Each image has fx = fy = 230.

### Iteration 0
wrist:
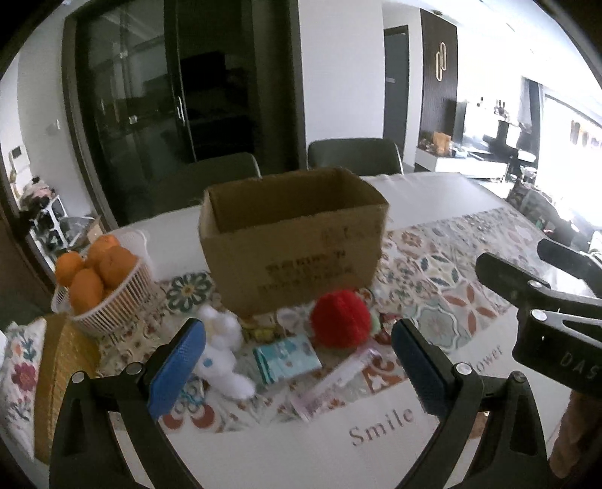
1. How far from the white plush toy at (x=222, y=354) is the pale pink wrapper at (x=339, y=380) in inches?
Close to 5.6 inches.
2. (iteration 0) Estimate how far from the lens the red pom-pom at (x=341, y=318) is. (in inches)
9.7 inches from the camera.
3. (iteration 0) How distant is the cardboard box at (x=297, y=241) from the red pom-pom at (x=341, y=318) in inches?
Straight line: 3.9 inches.

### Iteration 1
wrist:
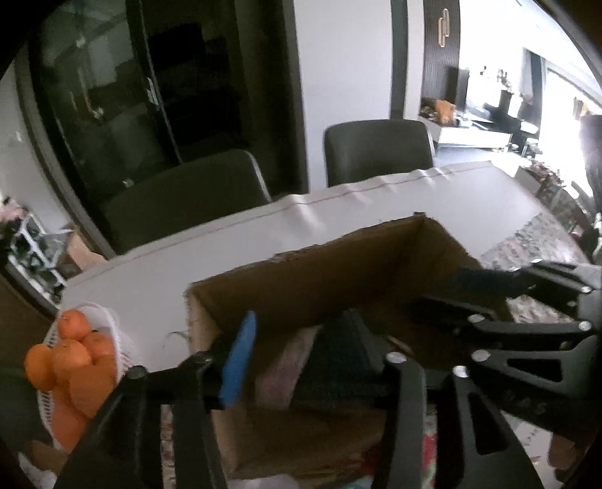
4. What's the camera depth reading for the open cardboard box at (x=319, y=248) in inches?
Its depth is about 7.2 inches.
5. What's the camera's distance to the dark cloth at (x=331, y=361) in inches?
Estimated at 3.5 inches.
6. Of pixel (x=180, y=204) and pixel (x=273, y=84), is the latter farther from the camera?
Yes
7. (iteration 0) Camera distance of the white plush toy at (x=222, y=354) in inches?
Approximately 9.7 inches.
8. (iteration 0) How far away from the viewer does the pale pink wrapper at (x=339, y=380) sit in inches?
9.5 inches or so.
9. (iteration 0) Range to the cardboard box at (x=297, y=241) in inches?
It's roughly 10.3 inches from the lens.
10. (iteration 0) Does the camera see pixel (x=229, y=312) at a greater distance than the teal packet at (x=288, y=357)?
Yes
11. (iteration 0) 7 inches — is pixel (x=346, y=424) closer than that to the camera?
No
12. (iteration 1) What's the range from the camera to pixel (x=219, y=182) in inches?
Around 17.0 inches.
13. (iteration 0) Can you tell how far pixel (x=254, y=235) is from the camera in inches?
It's roughly 9.5 inches from the lens.
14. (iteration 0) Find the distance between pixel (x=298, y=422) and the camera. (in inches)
Maybe 8.5 inches.
